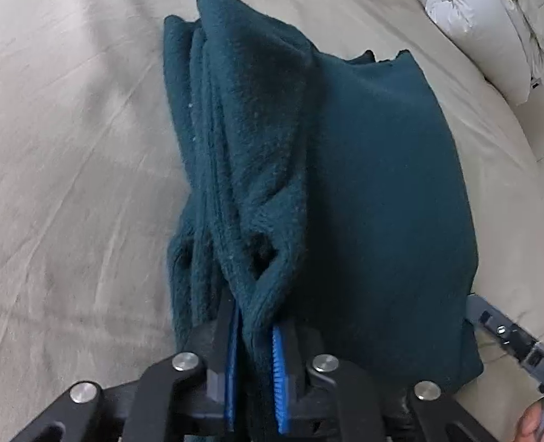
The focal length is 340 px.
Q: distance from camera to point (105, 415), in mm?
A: 60 mm
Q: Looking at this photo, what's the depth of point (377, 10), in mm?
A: 531 mm
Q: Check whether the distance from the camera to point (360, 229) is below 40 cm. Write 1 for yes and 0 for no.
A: 1
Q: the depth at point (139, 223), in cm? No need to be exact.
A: 13 cm
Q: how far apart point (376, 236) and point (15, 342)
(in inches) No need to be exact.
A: 6 in
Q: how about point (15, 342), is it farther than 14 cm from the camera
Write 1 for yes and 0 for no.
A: 0
